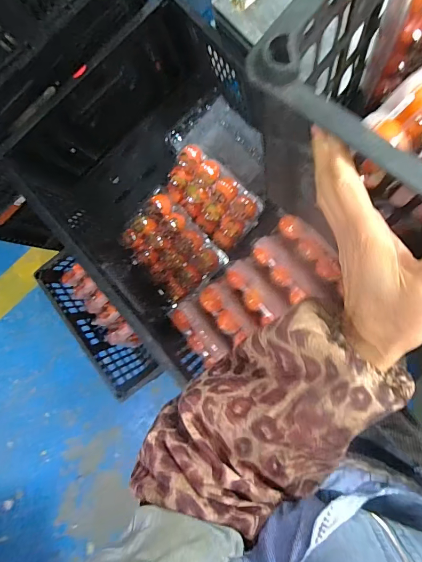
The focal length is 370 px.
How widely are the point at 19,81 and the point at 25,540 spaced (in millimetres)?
1482

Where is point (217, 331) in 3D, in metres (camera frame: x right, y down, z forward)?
(0.015, 0.080, 0.626)

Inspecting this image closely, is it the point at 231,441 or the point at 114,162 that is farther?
the point at 114,162

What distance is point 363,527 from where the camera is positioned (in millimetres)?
262

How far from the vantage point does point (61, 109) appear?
698 mm

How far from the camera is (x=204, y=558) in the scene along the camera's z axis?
0.252m

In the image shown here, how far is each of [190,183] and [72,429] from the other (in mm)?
1133

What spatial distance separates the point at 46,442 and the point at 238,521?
1.365 metres

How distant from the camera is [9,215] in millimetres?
876

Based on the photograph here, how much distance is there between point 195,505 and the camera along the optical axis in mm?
277

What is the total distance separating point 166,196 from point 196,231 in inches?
3.65

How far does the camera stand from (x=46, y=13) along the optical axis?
56.4 centimetres

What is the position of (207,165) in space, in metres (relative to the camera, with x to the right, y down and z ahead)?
(-0.004, -0.210, 0.660)

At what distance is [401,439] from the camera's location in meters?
0.620

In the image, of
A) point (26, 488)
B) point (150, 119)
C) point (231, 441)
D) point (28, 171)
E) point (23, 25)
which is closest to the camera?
point (231, 441)

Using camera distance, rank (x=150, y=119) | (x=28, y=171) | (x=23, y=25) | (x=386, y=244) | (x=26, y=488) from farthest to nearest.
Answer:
1. (x=26, y=488)
2. (x=150, y=119)
3. (x=28, y=171)
4. (x=23, y=25)
5. (x=386, y=244)

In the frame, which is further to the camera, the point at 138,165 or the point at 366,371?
the point at 138,165

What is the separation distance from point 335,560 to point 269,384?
0.349ft

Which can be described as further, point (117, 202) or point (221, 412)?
point (117, 202)

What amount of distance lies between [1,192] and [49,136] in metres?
0.211

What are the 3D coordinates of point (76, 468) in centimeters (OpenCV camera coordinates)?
(-47.1, 66.0, 141.9)

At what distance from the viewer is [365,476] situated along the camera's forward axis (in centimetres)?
40.3

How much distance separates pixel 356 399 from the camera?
220 millimetres
